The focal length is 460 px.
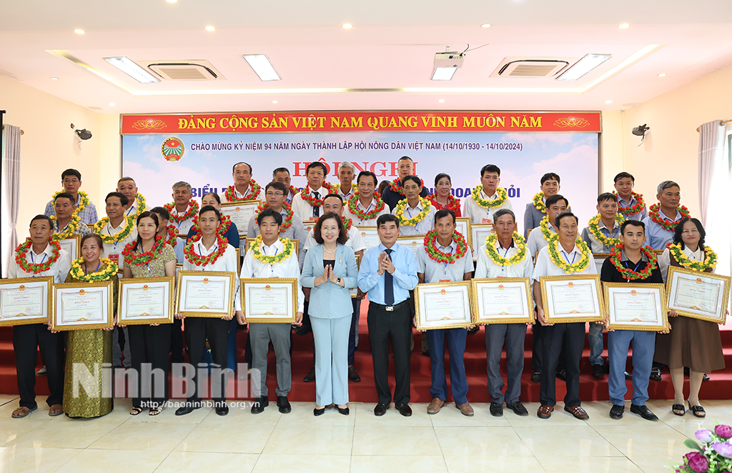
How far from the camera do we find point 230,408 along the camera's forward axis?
13.0 ft

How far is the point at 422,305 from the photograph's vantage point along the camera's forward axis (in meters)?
3.65

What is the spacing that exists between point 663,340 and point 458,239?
1944 millimetres

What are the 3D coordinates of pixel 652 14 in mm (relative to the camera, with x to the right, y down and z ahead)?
(2871, -2226, 4586)

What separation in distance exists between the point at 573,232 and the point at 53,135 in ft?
26.9

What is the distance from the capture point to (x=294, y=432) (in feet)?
11.4

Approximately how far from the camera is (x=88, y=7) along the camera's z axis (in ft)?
14.5

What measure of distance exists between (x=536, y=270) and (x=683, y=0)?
9.75ft

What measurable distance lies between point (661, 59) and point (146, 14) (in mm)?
6340

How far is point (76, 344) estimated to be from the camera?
3.72m

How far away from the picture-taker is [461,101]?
8109 mm

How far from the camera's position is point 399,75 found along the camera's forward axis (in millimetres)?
6973

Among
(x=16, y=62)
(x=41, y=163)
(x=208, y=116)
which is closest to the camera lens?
(x=16, y=62)

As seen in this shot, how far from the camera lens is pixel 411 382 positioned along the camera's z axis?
163 inches

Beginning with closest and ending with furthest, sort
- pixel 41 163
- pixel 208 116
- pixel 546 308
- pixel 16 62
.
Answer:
pixel 546 308
pixel 16 62
pixel 41 163
pixel 208 116

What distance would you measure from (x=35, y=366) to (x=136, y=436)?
4.29 ft

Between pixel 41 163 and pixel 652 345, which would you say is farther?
pixel 41 163

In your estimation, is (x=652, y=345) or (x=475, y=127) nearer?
(x=652, y=345)

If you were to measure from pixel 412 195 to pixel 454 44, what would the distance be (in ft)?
7.41

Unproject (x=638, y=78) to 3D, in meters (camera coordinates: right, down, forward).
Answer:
(4.13, -2.40, 6.92)

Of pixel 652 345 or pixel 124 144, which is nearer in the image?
pixel 652 345

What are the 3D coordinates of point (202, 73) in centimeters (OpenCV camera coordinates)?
(-243, -243, 680)

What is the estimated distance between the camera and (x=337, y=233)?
3682 mm
